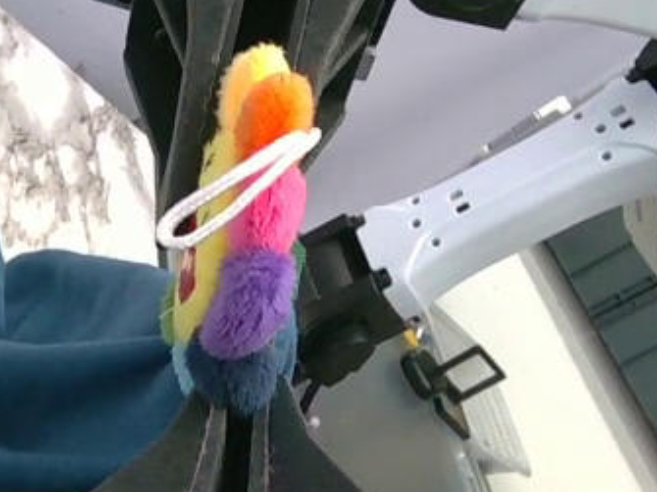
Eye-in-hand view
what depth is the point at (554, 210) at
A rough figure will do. 47 cm.
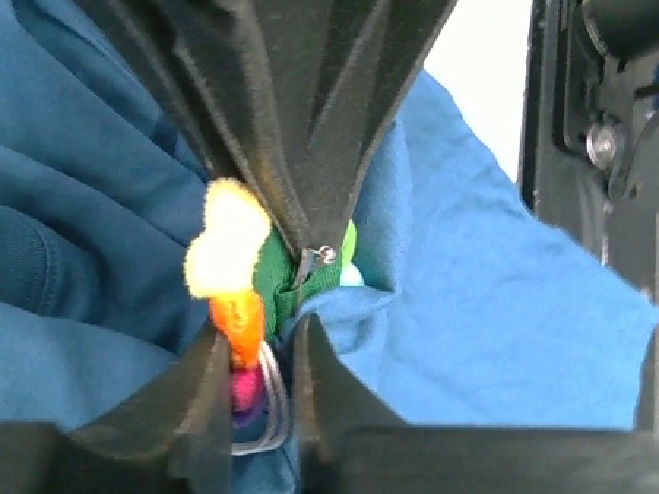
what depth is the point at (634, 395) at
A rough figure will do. 36 cm.
